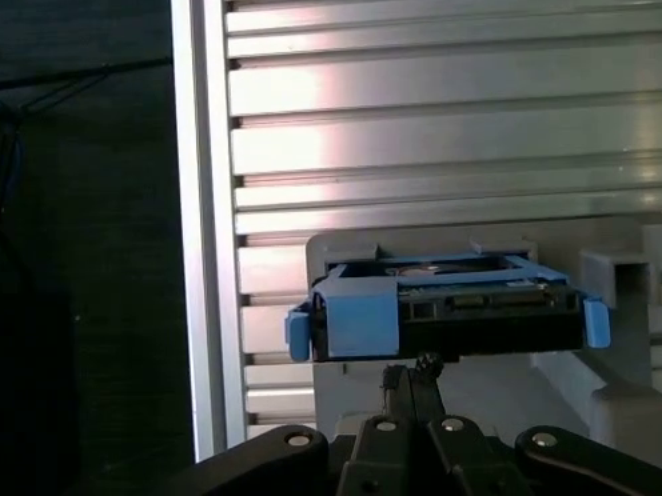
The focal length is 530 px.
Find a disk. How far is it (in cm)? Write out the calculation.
Location: (445, 310)
Edges: (289, 312), (601, 299)
Size in pixels = sqrt((601 - 289)^2 + (312 - 299)^2) = 312 px
True size ≈ 11.4 cm
Depth = focal length * true size / size in pixels = 530 * 11.4 / 312 = 19.4 cm
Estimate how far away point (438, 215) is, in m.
0.35
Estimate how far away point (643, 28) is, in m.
0.35
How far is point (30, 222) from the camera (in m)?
1.21
